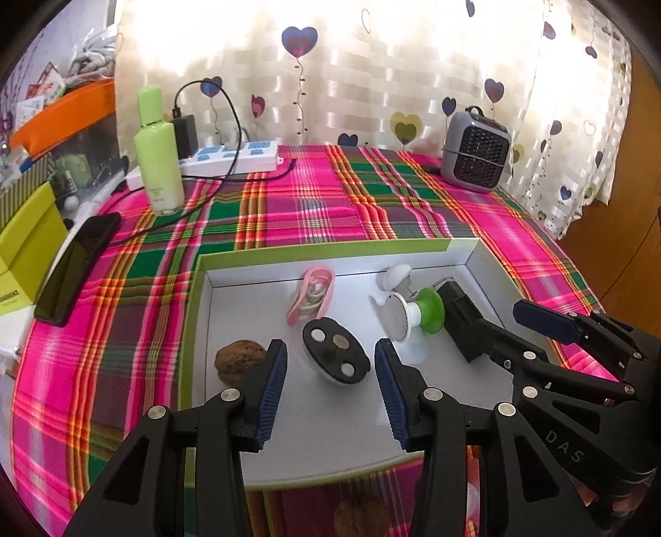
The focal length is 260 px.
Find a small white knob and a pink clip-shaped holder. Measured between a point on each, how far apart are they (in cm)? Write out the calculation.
Small white knob: at (395, 276), depth ≈ 18.4 cm
Pink clip-shaped holder: at (311, 294), depth ≈ 17.1 cm
Gap across the image ≈ 6.3 cm
Depth gap = 18.4 − 17.1 = 1.3 cm
Straight-line distance = √(gap across the image² + depth gap²) = √(6.3² + 1.3²) = 6.4 cm
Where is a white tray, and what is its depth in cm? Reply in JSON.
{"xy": [313, 433], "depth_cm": 12.5}
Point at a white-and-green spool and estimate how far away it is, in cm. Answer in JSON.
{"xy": [415, 314], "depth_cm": 15.6}
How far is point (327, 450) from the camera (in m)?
0.12
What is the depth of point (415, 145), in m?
0.48
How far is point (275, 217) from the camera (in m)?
0.25
